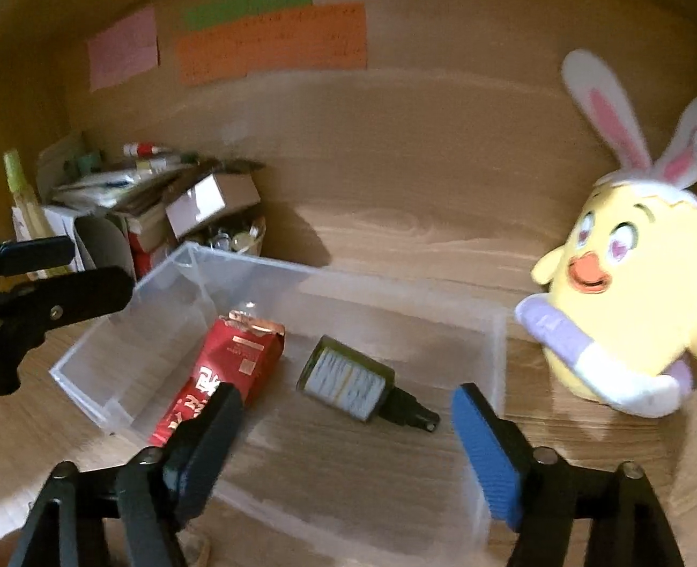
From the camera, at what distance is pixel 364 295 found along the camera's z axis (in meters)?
0.226

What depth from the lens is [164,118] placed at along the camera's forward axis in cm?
31.4

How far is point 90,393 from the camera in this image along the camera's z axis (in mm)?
171

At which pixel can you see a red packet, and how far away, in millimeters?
(222,371), 224 millimeters

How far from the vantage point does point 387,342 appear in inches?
9.72

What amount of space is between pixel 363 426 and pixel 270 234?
0.241 metres

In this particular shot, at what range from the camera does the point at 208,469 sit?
0.072 metres

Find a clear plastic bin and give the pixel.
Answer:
[490, 344]

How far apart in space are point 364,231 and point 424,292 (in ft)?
0.473

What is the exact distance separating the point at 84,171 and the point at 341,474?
485 mm

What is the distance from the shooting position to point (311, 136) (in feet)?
0.972

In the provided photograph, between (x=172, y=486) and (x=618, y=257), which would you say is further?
(x=618, y=257)

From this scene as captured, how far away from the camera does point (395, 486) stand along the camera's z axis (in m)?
0.175

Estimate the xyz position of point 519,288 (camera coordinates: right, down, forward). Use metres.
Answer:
(0.182, 0.003, 0.321)

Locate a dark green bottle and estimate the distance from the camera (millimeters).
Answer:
[351, 382], 200 millimeters

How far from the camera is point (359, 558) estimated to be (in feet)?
0.454

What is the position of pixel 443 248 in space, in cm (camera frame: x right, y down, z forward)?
(9.6, -3.6, 32.6)

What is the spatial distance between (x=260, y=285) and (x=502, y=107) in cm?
25.3

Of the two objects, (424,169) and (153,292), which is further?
(424,169)

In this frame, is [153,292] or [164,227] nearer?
[153,292]
